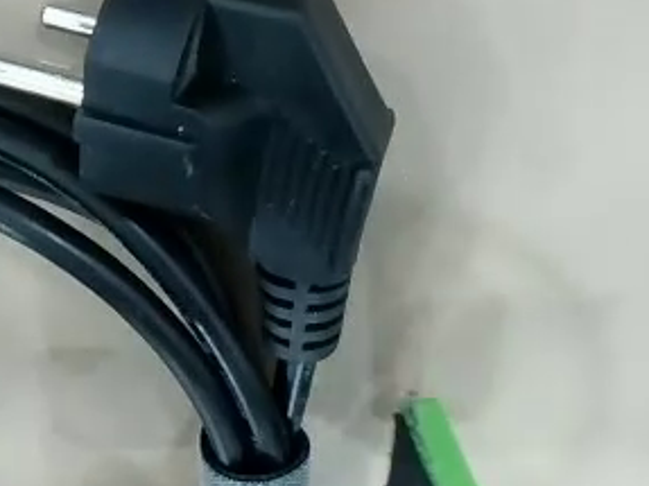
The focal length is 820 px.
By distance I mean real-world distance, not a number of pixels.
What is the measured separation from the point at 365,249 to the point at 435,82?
32 mm

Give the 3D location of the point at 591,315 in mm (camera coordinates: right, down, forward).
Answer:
(51, 14, 151)

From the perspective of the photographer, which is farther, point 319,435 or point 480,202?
point 319,435

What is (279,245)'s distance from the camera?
11.1 centimetres

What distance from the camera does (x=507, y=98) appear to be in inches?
5.16

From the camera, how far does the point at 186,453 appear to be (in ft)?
0.532

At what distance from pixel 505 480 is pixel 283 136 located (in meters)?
0.102

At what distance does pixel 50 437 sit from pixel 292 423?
2.20 inches

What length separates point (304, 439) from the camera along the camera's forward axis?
0.140 metres

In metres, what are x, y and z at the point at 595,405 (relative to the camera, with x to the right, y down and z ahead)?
(0.056, 0.033, 0.161)

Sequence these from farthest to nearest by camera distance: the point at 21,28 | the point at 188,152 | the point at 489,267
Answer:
1. the point at 489,267
2. the point at 21,28
3. the point at 188,152

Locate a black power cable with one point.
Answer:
(227, 116)

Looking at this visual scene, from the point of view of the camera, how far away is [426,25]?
0.125 m

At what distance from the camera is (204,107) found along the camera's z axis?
0.097m

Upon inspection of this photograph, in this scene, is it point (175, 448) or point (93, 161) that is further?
point (175, 448)

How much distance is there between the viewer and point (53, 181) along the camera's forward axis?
0.120 metres

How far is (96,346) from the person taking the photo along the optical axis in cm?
15.0

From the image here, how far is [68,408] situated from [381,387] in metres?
0.062
